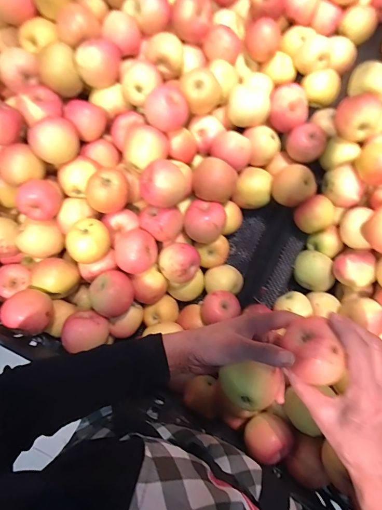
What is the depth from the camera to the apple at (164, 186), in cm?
47.3
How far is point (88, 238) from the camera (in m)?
0.46
